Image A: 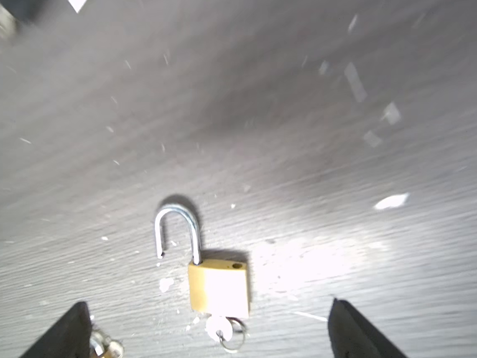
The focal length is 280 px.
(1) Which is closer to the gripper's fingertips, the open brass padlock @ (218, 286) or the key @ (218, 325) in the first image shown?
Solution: the open brass padlock
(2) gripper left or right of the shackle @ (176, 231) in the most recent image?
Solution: right
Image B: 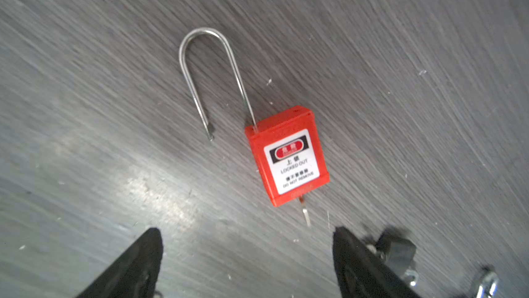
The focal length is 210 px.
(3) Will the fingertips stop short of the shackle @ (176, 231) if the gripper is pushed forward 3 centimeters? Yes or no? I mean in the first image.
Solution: yes
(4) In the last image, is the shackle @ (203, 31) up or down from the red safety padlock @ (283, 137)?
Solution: up
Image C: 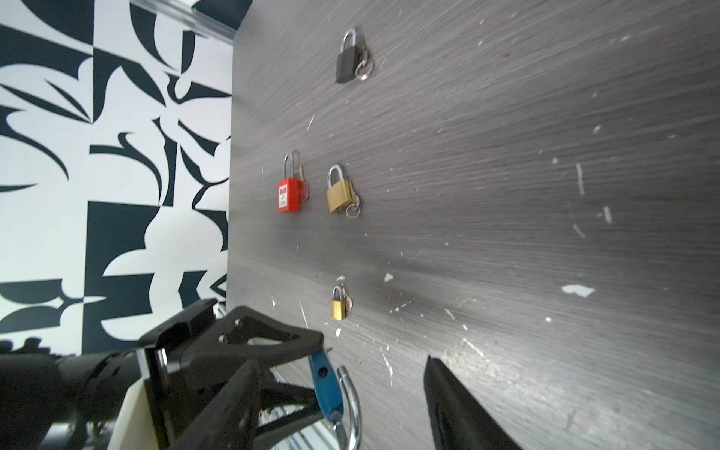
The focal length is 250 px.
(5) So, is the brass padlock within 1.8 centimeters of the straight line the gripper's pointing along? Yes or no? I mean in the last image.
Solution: yes
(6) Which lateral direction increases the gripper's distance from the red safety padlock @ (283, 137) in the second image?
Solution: left
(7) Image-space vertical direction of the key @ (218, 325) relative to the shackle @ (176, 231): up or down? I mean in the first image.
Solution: down
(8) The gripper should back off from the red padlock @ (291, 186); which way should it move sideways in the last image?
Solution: right
